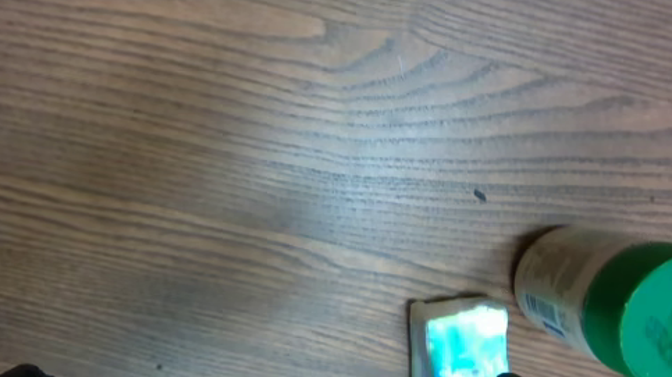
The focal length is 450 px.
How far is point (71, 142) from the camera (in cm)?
25.7
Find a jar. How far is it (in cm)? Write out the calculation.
Location: (611, 288)
Edges: (606, 366), (631, 235)
Apparent size = √((631 − 606)² + (366 − 235)²) = 133 px
Real size ≈ 6.4 cm
Distance from the camera = focal length × real size / apparent size = 450 × 6.4 / 133 = 21.7 cm
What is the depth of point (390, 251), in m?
0.271
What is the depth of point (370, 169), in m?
0.263
